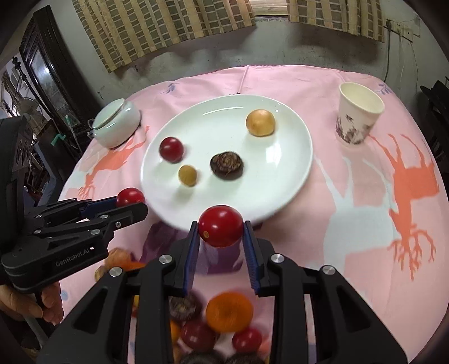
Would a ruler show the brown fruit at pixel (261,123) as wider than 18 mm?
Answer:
Yes
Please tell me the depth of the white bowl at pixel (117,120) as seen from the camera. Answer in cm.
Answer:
32.8 cm
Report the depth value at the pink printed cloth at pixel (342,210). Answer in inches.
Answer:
6.7 in
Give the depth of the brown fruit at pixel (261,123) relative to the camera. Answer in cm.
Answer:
24.0 cm
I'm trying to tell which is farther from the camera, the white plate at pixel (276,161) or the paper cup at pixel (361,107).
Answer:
The white plate
